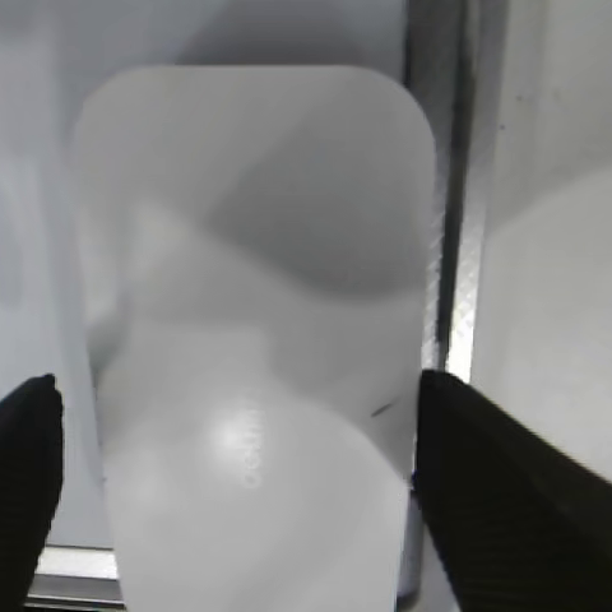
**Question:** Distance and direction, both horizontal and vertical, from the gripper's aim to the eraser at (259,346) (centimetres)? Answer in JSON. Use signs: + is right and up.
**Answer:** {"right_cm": 0.5, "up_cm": 1.3}

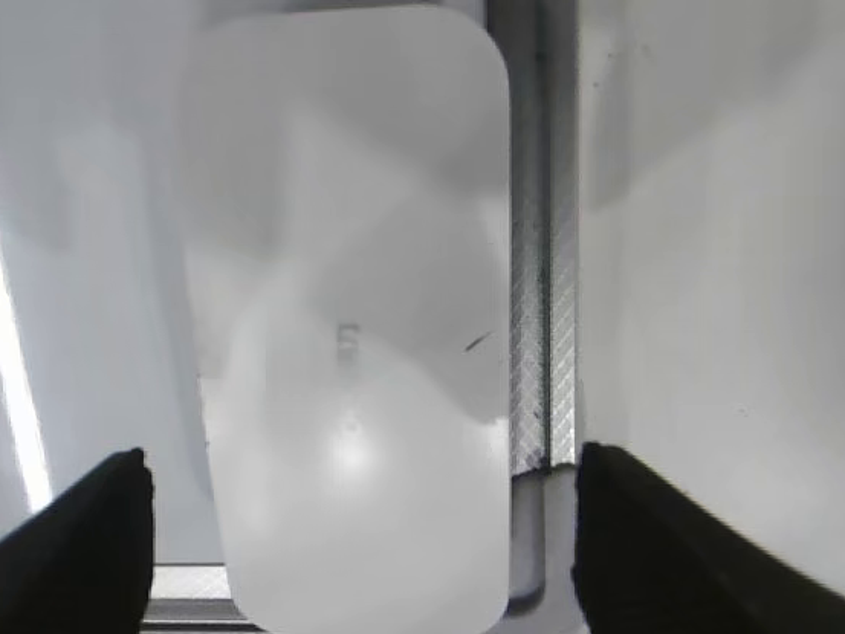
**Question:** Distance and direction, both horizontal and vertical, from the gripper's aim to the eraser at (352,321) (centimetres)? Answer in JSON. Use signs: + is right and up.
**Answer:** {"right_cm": -0.1, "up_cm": 1.6}

